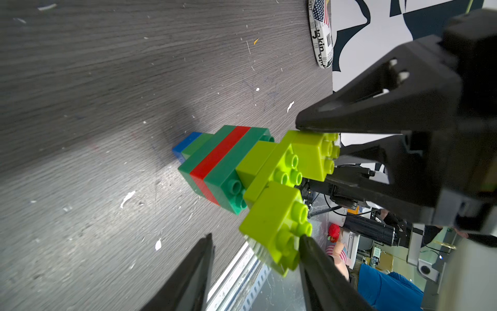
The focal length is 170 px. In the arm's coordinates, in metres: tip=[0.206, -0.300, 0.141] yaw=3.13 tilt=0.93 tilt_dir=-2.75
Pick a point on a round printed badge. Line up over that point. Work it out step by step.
Round printed badge: pixel (323, 35)
Going straight down, the gripper lands at: (253, 248)
Gap right in the picture ≈ 0.346 m
Gap up in the picture ≈ 0.239 m
Picture right, in the arm's axes = (cos(yaw), sin(yaw)) = (cos(3.13), sin(3.13)) = (-1.000, 0.012)
Picture up, in the arm's axes = (-sin(yaw), cos(yaw)) = (-0.012, -1.000)
Move = gap right × picture right + gap up × picture up = 0.346 × (-1.000, 0.012) + 0.239 × (-0.012, -1.000) = (-0.349, -0.235) m
Goal = tip + move = (0.206, -0.300) + (-0.349, -0.235) = (-0.143, -0.535) m
Length of the move = √((-0.349)² + (-0.235)²) = 0.421 m
Lined up before moving (within 0.02 m)? 0.421 ≥ 0.02, so no
